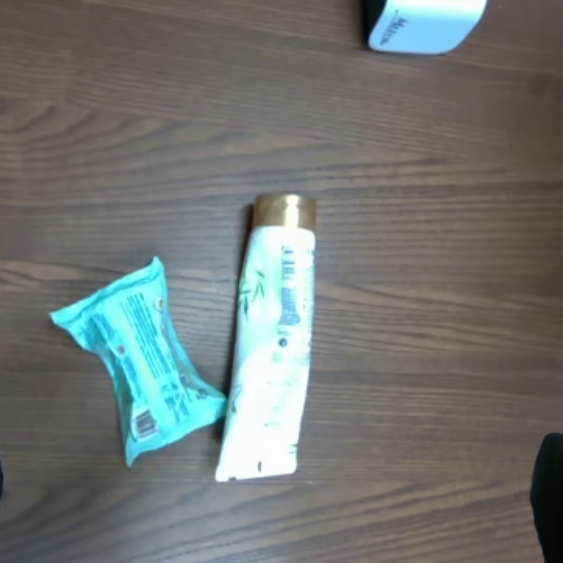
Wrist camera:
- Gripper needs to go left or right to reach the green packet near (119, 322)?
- Looks like left.
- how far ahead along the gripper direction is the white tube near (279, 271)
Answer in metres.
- 0.262m along the approach axis.
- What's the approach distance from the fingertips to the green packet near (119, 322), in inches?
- Looks like 9.1in.
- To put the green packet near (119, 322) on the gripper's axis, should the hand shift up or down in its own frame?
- It's down.
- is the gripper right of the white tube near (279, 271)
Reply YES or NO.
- NO
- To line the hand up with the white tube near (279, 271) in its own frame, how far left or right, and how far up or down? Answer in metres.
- Shift 0.015m right and 0.082m down.
